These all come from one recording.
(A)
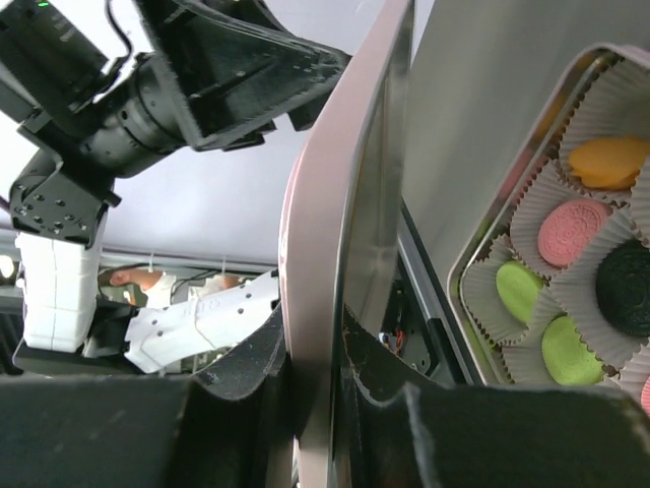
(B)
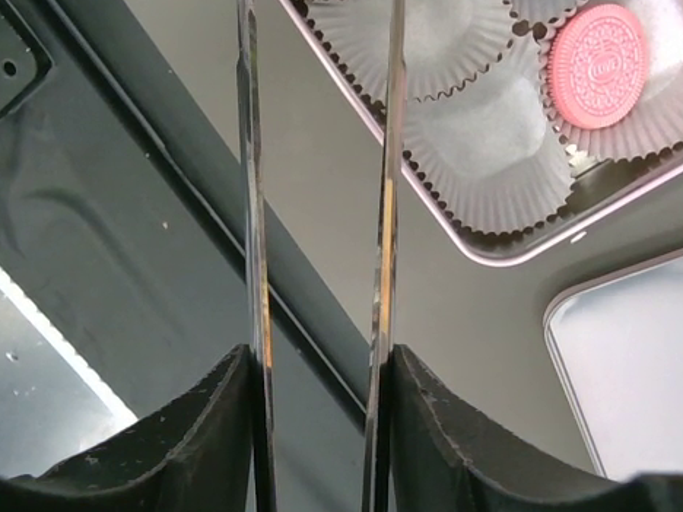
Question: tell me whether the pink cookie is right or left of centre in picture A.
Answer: right

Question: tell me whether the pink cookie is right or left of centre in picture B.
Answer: right

